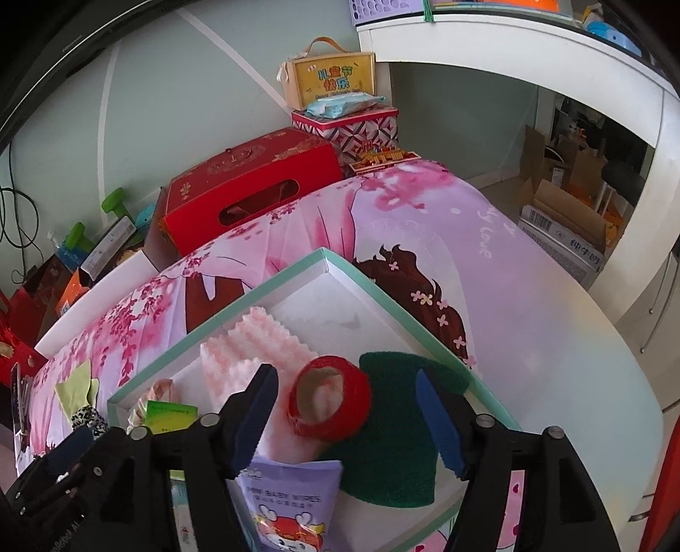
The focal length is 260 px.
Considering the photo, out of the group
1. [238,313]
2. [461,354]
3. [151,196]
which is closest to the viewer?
[461,354]

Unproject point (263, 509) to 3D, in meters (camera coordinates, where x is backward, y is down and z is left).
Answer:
(-0.106, 0.117, 0.045)

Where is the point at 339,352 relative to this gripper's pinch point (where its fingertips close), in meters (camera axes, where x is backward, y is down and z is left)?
(-0.081, 0.006, 0.005)

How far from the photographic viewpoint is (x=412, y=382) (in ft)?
0.51

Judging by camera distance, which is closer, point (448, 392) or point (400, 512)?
point (448, 392)

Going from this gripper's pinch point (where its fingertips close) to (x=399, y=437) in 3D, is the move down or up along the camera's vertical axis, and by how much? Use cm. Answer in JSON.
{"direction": "down", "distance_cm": 4.4}

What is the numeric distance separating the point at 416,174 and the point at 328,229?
17.8 cm

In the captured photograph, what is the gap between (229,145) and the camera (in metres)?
0.53

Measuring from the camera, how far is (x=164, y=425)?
152 mm

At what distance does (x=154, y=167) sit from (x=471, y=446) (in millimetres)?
745

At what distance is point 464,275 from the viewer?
0.766ft

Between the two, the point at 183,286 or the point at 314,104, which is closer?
the point at 183,286

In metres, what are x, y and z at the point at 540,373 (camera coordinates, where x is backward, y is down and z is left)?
(-0.164, 0.060, -0.161)

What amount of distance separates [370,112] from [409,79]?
0.37 metres

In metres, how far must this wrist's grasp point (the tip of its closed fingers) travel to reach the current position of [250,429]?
0.06

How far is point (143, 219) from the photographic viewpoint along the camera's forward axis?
443 mm

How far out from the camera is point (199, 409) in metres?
0.19

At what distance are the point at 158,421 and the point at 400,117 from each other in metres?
0.95

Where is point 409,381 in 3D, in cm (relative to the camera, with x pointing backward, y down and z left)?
(-15.5, 5.2, -4.1)

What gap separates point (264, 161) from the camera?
41.2 centimetres

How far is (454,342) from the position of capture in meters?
0.20

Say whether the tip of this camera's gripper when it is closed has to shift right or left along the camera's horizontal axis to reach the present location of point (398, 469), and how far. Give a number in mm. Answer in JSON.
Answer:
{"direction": "right", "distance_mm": 30}

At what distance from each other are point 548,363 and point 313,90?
2.107 ft

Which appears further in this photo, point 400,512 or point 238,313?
point 238,313

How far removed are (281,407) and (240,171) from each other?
413 millimetres

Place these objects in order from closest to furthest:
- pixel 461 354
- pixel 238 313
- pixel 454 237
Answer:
pixel 461 354 → pixel 238 313 → pixel 454 237

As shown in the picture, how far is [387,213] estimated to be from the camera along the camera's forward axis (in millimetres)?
308
